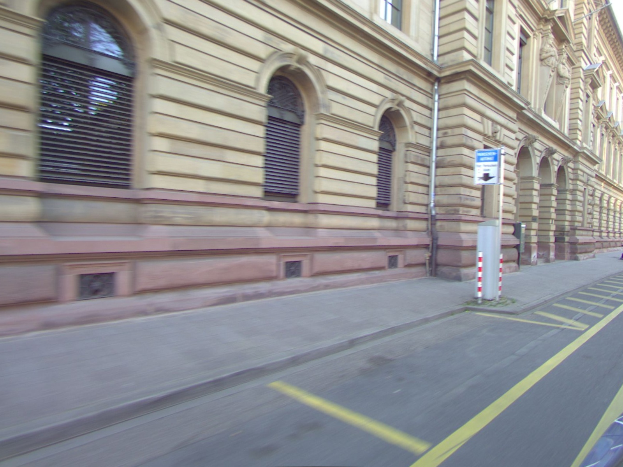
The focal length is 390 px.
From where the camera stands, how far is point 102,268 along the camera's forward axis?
203 inches

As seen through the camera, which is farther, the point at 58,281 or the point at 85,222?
the point at 85,222

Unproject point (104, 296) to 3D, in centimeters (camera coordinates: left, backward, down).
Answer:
(276, -522, 81)

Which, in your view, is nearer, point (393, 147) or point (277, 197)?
point (277, 197)

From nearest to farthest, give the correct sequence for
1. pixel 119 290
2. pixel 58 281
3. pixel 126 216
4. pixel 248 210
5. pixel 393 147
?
pixel 58 281, pixel 119 290, pixel 126 216, pixel 248 210, pixel 393 147

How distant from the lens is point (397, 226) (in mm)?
10611

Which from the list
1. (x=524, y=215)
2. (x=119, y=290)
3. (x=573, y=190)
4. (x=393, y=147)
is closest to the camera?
(x=119, y=290)

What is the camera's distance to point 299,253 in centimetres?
757

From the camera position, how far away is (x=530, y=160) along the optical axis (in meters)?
15.8

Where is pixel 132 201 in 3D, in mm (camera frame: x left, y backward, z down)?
(2664, -5771, -465)

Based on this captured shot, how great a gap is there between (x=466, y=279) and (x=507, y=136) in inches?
211

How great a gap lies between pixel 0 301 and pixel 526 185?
17.3 m

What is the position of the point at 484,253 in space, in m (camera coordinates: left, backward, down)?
(-3.58, -7.96, 0.39)

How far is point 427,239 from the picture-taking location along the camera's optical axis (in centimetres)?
1074

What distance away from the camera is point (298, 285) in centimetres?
741

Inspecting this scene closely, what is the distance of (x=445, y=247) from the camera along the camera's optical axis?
1090 centimetres

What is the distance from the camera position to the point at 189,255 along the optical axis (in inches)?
236

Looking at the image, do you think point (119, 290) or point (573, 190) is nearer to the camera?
point (119, 290)

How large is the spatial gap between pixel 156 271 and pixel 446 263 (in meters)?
8.06

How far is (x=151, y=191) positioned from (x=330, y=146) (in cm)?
400

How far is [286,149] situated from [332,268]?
257cm

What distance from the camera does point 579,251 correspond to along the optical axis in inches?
793

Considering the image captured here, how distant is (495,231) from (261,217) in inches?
332
